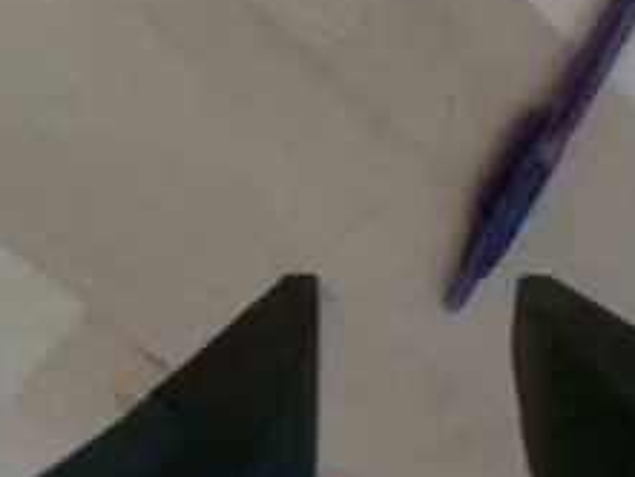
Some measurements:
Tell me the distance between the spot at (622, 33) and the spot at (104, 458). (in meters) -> 0.203 meters.
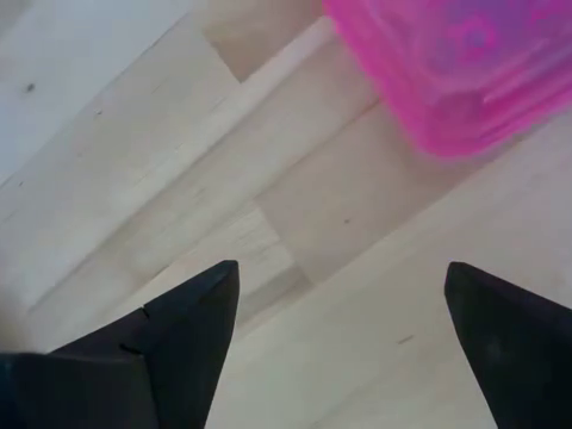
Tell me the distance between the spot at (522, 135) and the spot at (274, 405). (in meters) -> 0.147 meters.
